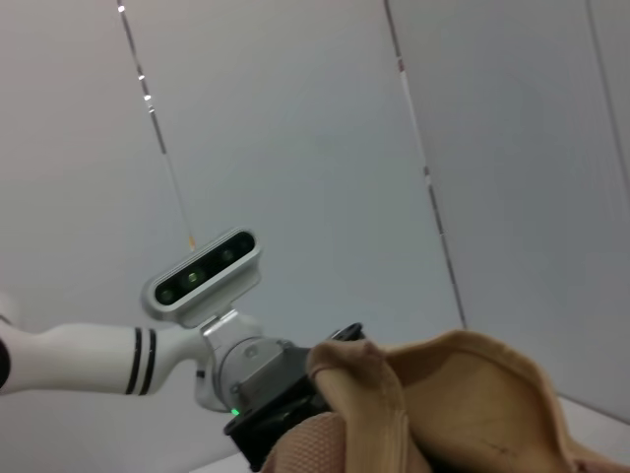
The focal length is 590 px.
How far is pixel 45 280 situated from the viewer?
824 millimetres

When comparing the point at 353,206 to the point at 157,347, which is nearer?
the point at 157,347

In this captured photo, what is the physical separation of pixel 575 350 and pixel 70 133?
733 mm

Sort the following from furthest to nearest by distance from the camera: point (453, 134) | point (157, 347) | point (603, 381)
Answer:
1. point (453, 134)
2. point (603, 381)
3. point (157, 347)

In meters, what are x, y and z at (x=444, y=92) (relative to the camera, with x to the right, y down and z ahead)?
(0.180, -0.214, 0.879)

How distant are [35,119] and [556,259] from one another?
70.8 centimetres

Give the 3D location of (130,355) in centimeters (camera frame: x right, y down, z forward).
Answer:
(-15.6, 9.6, 49.0)

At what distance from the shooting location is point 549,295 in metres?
0.793

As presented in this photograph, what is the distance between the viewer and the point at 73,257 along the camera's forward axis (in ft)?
2.729

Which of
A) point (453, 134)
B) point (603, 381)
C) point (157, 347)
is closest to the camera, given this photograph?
point (157, 347)

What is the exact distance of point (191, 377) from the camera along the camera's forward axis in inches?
34.41

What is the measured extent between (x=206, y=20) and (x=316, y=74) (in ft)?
0.581

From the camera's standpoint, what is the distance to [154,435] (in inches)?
33.99

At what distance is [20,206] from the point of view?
0.810 m

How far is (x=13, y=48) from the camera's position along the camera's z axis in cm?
79.8

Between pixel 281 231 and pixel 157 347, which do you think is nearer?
pixel 157 347

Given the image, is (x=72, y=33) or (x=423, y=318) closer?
(x=72, y=33)

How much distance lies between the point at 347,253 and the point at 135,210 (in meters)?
0.325

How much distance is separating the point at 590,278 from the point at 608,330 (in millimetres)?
65

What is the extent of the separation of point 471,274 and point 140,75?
584 millimetres

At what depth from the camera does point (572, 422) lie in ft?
2.458

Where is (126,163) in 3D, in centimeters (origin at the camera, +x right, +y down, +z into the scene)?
(-27.5, -10.5, 84.5)

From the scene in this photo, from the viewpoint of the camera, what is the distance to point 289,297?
3.008ft
